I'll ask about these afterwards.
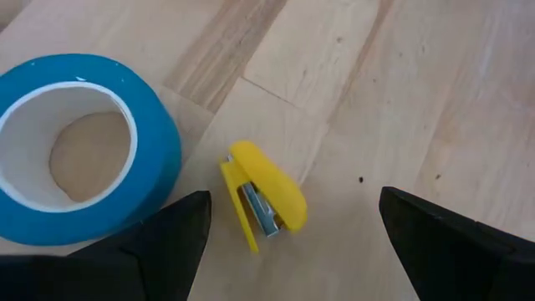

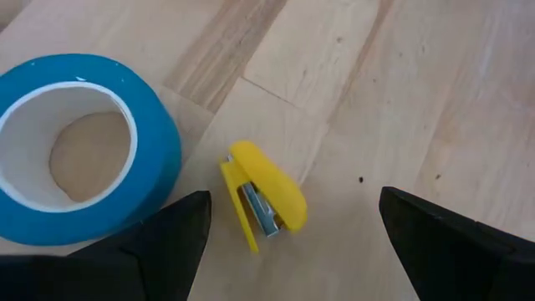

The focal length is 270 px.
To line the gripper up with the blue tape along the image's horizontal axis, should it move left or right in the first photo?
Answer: Left
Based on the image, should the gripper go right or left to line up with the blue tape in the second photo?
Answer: Left
